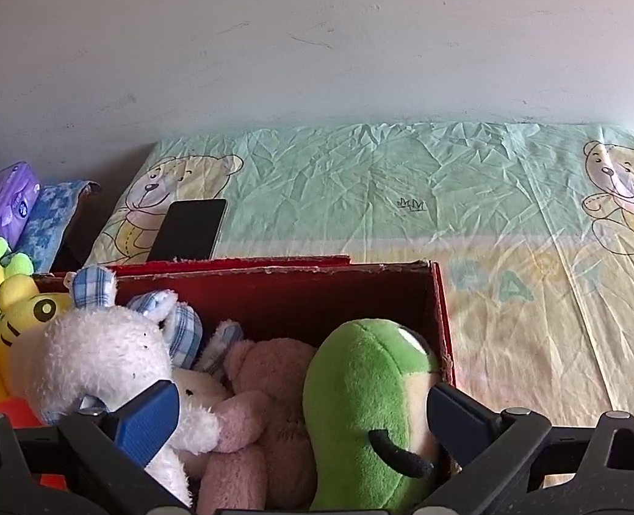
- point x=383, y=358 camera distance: 21.0 cm.
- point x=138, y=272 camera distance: 28.8 cm.
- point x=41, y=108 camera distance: 64.1 cm.
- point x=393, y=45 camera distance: 55.4 cm.
